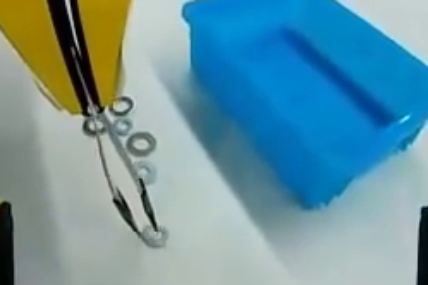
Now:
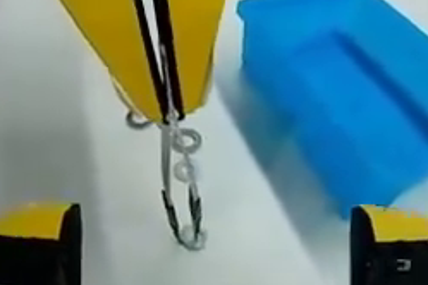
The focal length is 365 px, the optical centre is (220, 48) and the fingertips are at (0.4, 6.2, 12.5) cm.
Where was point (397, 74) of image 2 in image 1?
[344, 65]
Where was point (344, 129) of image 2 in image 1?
[290, 121]
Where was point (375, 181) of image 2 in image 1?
[324, 168]
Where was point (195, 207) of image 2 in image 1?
[147, 205]
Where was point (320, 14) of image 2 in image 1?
[266, 12]
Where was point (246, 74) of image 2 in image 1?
[195, 76]
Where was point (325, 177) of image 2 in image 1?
[277, 169]
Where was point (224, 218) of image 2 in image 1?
[181, 215]
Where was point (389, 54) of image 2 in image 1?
[335, 46]
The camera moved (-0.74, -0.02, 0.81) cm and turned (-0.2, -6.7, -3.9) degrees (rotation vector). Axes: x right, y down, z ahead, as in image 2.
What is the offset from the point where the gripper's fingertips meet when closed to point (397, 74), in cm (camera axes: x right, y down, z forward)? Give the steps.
In image 1: (344, 65)
Lens distortion: too large to triangulate
Depth by eye ≈ 26.5 cm
Right of the camera ≈ 14.1 cm
Down from the camera ≈ 2.1 cm
Offset = (right, down, depth) − fingertips = (14.1, 2.1, 26.5) − (0.4, 6.2, 12.5) = (13.7, -4.1, 14.0) cm
Would the fingertips close on that exact spot? no
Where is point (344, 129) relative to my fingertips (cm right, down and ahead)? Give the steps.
In image 1: (290, 121)
Lens distortion: too large to triangulate
Depth by eye ≈ 16.9 cm
Right of the camera ≈ 6.1 cm
Down from the camera ≈ 4.0 cm
Offset = (right, down, depth) − fingertips = (6.1, 4.0, 16.9) − (0.4, 6.2, 12.5) = (5.7, -2.2, 4.4) cm
Would the fingertips close on that exact spot? no
